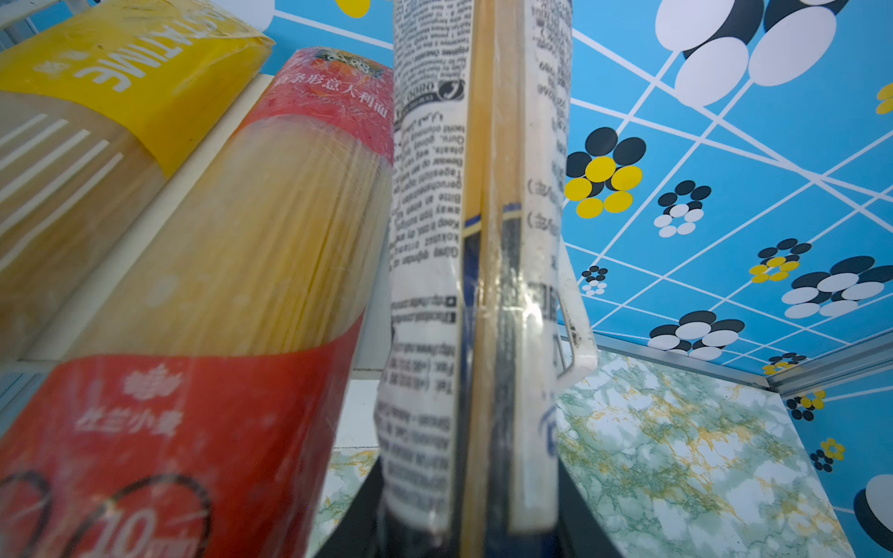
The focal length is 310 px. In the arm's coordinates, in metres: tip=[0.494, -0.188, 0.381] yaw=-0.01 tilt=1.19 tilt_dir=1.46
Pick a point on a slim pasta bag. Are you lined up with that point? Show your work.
Slim pasta bag: pixel (165, 450)
Where the gripper would land if lowered straight down: (463, 439)
Error right in the picture ≈ -0.069 m
Error up in the picture ≈ -0.008 m
Picture right, in the arm's axes = (cos(yaw), sin(yaw)) = (cos(-0.01), sin(-0.01)) = (1.000, -0.010)
Picture up, in the arm's axes = (-sin(yaw), cos(yaw)) = (0.010, 1.000)
Move = error right × picture right + error up × picture up = -0.069 × (1.000, -0.010) + (-0.008) × (0.010, 1.000) = (-0.069, -0.007) m
Goal = tip + move = (0.494, -0.188) + (-0.069, -0.007) = (0.425, -0.195) m
Distance to move = √((-0.069)² + (-0.007)²) = 0.069 m
Lined up (within 0.02 m)? 0.069 ≥ 0.02, so no
